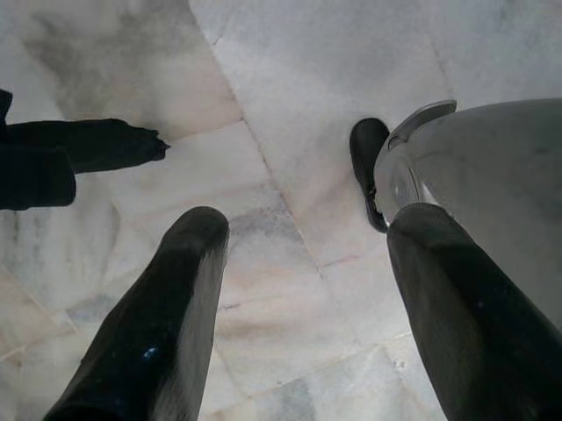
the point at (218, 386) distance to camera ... 73 cm
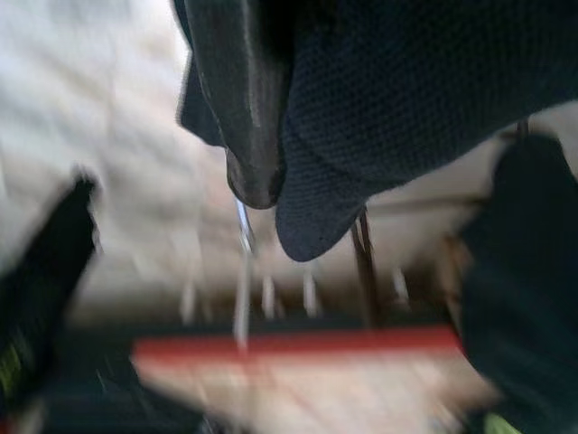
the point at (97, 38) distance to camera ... 81 cm
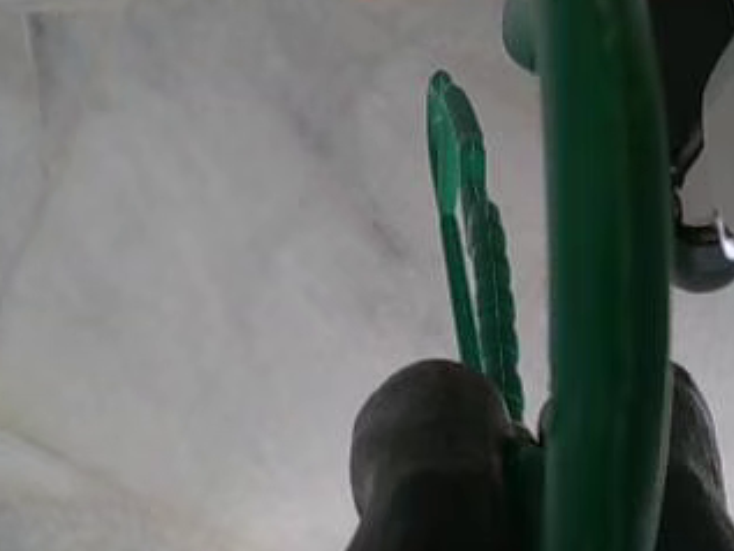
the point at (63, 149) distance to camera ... 65 cm
